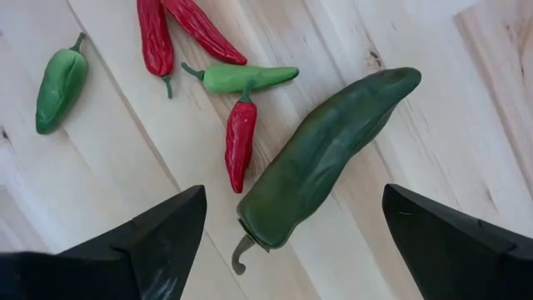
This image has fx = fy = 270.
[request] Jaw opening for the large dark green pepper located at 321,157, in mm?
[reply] 33 millimeters
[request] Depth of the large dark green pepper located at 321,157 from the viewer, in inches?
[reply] 5.6 inches
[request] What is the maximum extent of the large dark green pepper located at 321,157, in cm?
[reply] 15.2 centimeters
